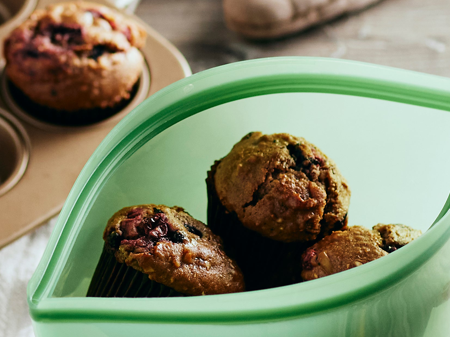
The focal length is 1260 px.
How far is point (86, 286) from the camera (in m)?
0.54
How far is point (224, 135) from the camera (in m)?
0.56
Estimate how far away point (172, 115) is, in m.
0.55
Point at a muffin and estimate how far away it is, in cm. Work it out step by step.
Pixel: (274, 205)
Endpoints: (254, 288), (291, 134)
Span in pixels = √((291 - 254)² + (288 - 134)²) = 158 px
True span ≈ 6.7 cm
Depth = focal length · true span / span in pixels = 1260 · 6.7 / 158 = 53.4 cm
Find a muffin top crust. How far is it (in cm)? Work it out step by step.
Pixel: (75, 55)
Endpoints: (5, 57), (142, 55)
Span in pixels = √((142 - 5)² + (57 - 55)²) = 137 px
True span ≈ 7.1 cm
Depth = focal length · true span / span in pixels = 1260 · 7.1 / 137 = 65.3 cm
